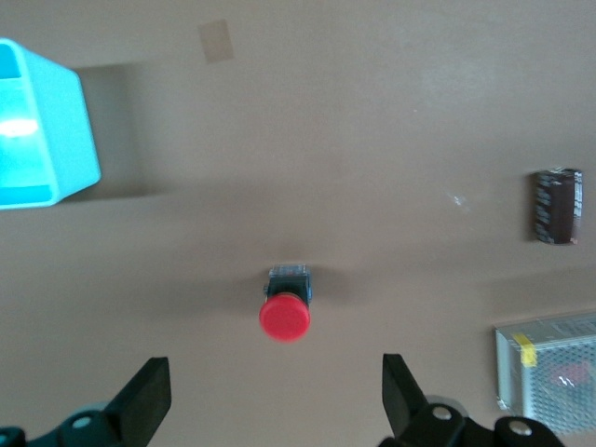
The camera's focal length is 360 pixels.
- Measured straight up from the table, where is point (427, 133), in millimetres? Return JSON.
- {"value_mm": 0}
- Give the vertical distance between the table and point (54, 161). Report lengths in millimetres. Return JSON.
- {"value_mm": 61}
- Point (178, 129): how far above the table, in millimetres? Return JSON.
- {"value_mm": 0}
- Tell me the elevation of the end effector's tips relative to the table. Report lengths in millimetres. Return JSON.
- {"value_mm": 175}
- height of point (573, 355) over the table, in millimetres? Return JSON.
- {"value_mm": 35}
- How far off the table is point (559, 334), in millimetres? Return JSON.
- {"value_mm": 26}
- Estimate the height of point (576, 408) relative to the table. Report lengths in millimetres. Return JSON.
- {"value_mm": 34}
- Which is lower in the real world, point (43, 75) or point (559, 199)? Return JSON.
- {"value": "point (559, 199)"}
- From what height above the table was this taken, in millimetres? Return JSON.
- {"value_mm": 317}
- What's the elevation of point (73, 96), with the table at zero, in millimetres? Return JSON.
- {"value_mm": 17}
